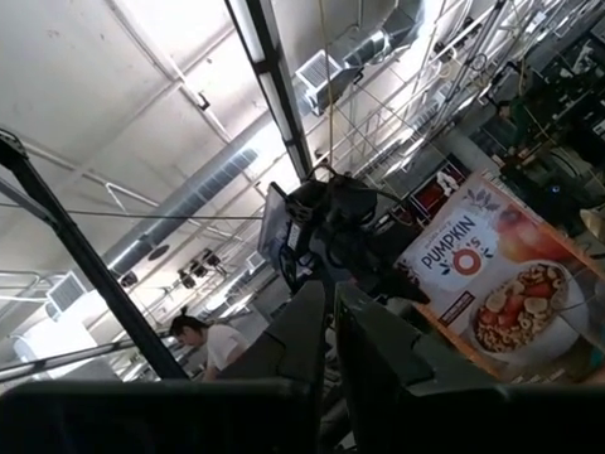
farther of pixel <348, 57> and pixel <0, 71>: Pixel <348, 57>
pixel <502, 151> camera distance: 537 cm
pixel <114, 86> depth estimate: 259 cm
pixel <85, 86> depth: 244 cm
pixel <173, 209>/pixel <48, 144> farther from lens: Pixel <173, 209>
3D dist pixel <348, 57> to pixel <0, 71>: 259 cm
